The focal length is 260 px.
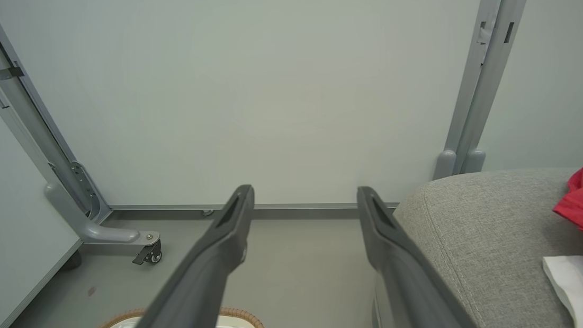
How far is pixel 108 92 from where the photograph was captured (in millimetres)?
582

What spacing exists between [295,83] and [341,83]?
9.4cm

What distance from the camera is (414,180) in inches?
25.07

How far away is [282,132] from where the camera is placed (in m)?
0.599

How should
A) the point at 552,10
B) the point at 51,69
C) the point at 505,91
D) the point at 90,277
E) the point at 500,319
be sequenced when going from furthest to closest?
the point at 90,277, the point at 51,69, the point at 505,91, the point at 552,10, the point at 500,319

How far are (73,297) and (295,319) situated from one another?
1.801 feet

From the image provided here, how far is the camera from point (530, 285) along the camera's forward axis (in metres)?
0.197

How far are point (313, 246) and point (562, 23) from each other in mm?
678

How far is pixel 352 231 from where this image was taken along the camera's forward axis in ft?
2.312

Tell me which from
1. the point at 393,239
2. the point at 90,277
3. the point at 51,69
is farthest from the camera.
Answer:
the point at 90,277

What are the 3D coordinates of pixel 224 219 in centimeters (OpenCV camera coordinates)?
(-2.3, 2.0, 9.1)

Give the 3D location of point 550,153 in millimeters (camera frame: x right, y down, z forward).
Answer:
(595, -24, 561)

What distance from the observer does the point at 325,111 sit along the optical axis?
564 millimetres

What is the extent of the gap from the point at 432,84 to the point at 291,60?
0.943ft

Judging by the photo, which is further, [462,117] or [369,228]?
[462,117]

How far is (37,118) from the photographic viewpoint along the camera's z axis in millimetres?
609

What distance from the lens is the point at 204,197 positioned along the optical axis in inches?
28.67

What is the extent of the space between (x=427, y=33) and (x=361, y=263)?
1.672 ft

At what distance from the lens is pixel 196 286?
6.7 centimetres

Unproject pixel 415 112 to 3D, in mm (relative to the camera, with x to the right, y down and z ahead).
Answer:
(265, -110, 548)

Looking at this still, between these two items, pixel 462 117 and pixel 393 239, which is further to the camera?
pixel 462 117

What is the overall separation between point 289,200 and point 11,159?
61.1cm

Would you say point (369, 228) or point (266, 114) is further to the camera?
point (266, 114)
